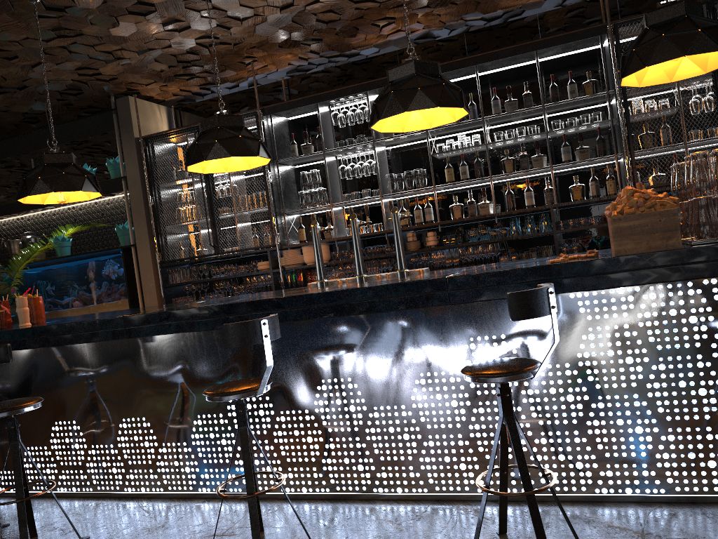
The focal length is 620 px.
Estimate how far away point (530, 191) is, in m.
6.010
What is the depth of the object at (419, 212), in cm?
647.2
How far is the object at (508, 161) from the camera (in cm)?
609.6
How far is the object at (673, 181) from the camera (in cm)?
343.6
